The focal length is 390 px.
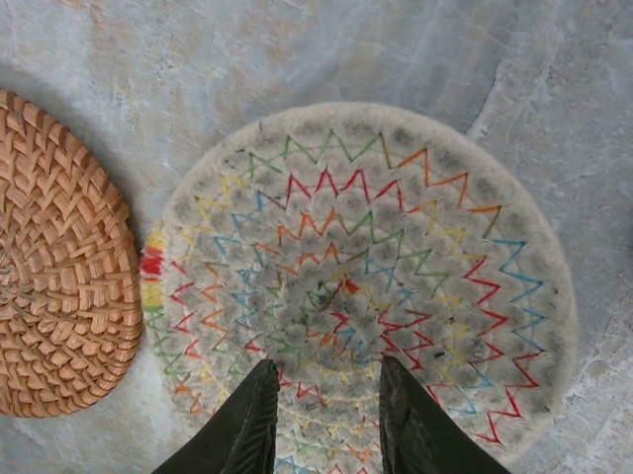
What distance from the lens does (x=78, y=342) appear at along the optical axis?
116mm

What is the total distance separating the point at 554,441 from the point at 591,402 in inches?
0.57

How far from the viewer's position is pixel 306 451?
0.107m

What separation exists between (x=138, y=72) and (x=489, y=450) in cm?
12.7

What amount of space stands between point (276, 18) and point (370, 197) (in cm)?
4.5

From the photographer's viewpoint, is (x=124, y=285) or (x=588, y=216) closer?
(x=588, y=216)

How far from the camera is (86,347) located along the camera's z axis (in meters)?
0.115

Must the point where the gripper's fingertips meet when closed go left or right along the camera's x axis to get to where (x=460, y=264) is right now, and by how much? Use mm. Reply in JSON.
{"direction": "right", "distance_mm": 28}

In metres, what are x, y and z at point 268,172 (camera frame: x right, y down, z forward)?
(-0.012, -0.015, 0.088)

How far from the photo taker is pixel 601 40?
75 millimetres

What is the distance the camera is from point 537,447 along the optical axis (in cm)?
10.0

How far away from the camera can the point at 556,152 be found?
0.081 meters

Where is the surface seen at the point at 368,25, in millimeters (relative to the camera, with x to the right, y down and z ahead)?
(10, -45, 82)

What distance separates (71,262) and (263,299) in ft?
0.186

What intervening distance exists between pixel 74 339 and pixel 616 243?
145 mm

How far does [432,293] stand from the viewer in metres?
0.087

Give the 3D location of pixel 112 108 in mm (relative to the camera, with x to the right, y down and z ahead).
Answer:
(-53, -33, 98)

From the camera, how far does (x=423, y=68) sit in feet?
0.269

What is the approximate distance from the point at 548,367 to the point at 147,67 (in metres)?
0.116

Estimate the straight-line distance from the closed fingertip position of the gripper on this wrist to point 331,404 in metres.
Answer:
0.011

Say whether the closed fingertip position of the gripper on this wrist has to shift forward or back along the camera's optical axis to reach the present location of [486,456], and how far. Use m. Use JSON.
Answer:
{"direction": "back", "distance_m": 0.041}

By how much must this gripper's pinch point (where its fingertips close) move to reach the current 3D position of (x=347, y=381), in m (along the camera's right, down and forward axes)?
(0.005, 0.002, 0.003)

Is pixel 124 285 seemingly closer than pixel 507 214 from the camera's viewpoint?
No

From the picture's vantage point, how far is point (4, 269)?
0.113 m
